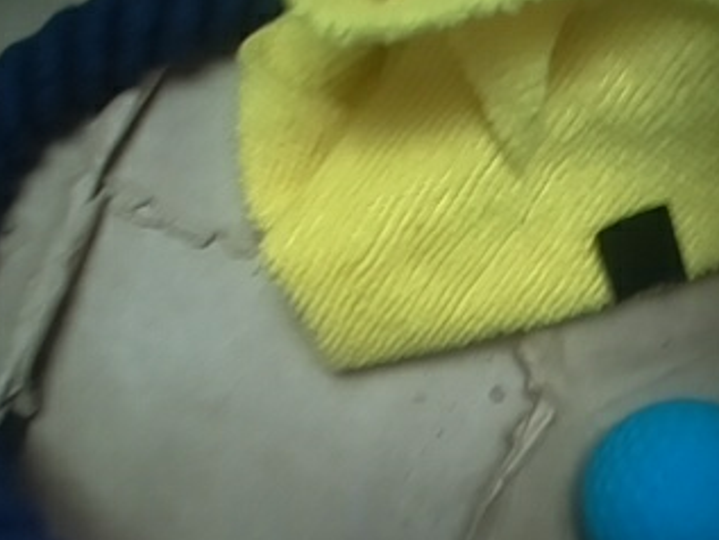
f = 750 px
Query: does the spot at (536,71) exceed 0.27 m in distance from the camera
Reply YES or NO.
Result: NO.
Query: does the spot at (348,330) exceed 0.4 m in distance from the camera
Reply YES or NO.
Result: NO.
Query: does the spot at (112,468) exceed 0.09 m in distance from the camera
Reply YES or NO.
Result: YES.
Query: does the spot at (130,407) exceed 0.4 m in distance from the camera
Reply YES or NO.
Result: NO.
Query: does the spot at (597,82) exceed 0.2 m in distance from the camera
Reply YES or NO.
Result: NO.
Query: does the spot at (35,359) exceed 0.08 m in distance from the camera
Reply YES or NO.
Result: YES.
